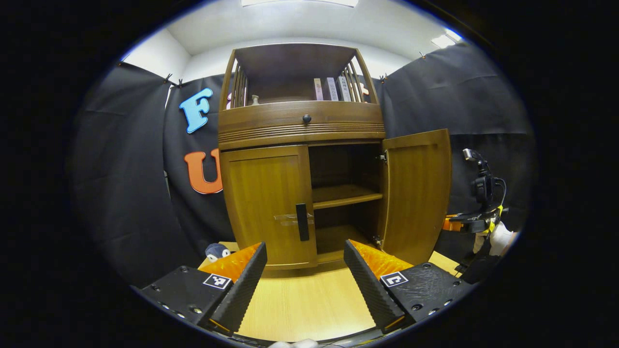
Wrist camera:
| the shelf @ (x=344, y=195) range from camera | 21.8 in |
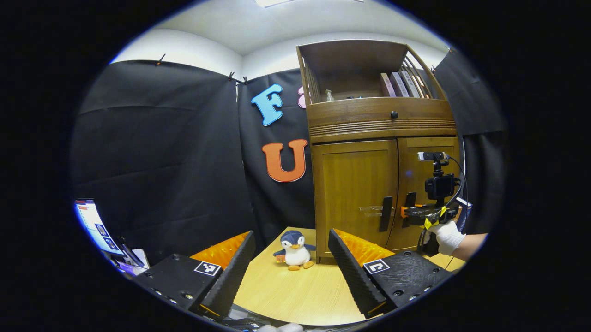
| the shoe cabinet @ (x=379, y=124) range from camera | 14.5 in |
